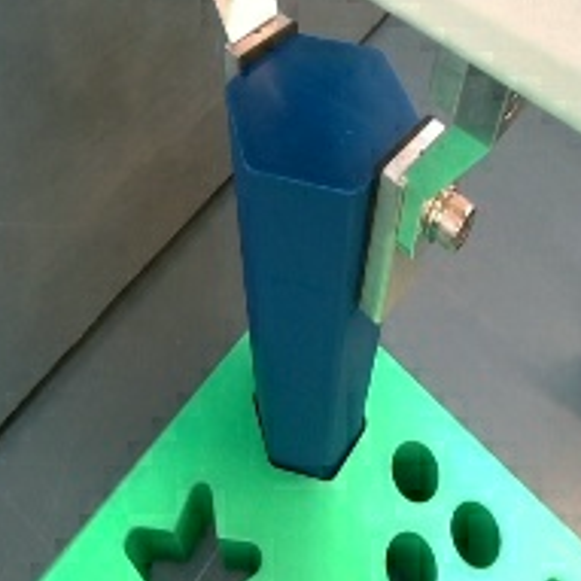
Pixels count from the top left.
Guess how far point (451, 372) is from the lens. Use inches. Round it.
Depth: 11in.
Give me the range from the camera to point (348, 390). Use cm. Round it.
Approximately 16cm.
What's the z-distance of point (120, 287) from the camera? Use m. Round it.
Its depth is about 0.29m.
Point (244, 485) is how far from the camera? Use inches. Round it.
The camera is 8in from point (244, 485).
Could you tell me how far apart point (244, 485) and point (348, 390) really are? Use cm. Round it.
6cm or so.
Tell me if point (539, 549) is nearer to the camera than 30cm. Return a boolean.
true
